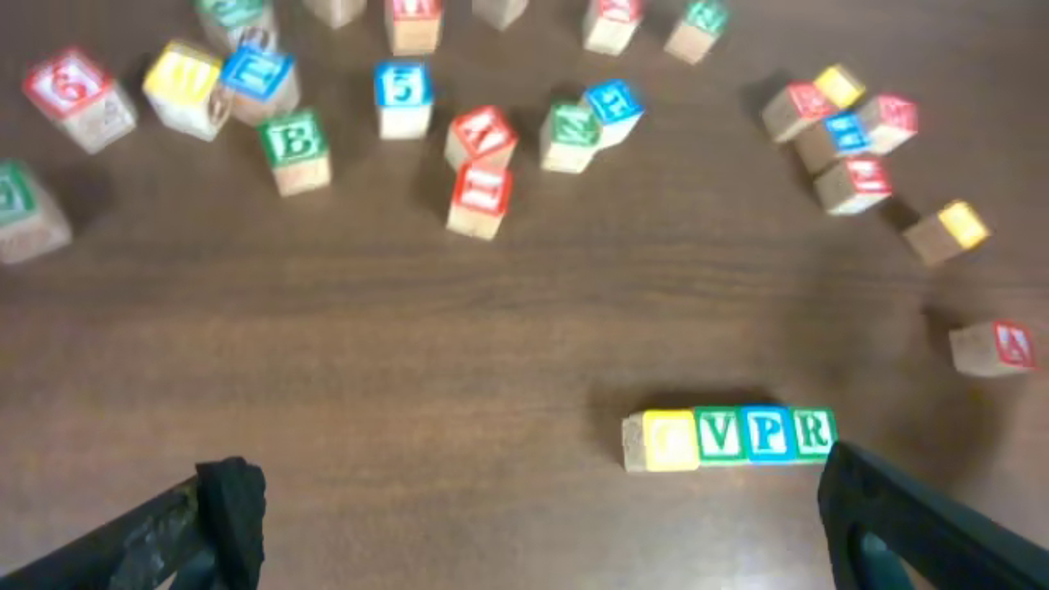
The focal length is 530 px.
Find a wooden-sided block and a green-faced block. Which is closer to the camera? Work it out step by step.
Wooden-sided block: at (953, 230), depth ≈ 38.7 cm
Green-faced block: at (292, 136), depth ≈ 29.3 cm
Comparison: 29.3 < 38.7
Closer to the camera: green-faced block
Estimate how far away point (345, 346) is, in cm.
29.1
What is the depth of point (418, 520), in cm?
27.0
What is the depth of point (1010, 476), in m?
0.362
